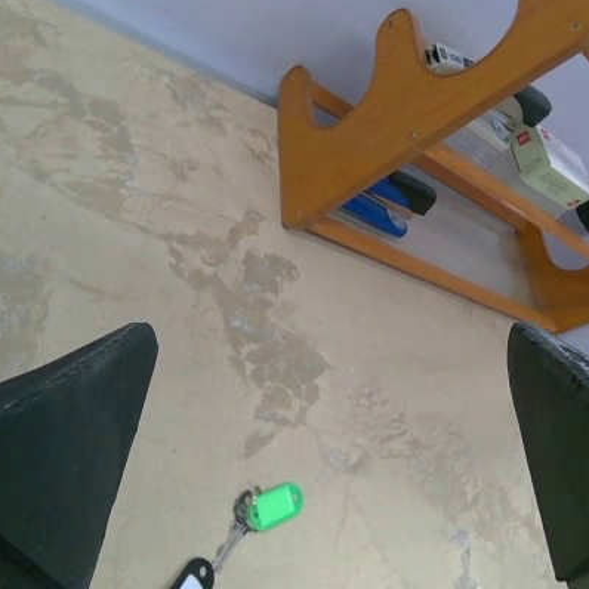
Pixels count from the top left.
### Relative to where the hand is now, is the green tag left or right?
Left

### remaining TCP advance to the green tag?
Approx. 49 mm

